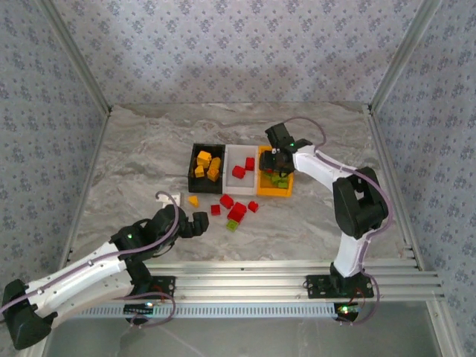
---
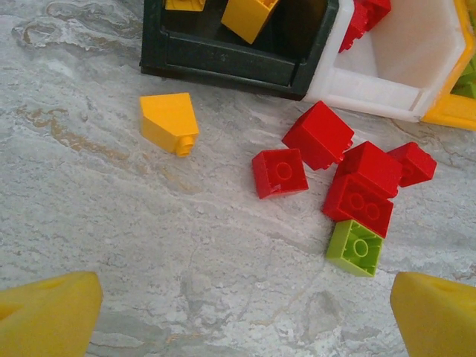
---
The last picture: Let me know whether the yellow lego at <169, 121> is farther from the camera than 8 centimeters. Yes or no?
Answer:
yes
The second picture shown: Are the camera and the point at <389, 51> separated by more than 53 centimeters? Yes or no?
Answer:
no
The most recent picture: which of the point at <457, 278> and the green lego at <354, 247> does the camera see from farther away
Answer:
point at <457, 278>
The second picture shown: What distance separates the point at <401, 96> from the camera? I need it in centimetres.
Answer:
24.7
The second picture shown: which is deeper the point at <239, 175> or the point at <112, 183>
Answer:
point at <239, 175>
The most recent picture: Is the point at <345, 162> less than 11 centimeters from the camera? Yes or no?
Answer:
no
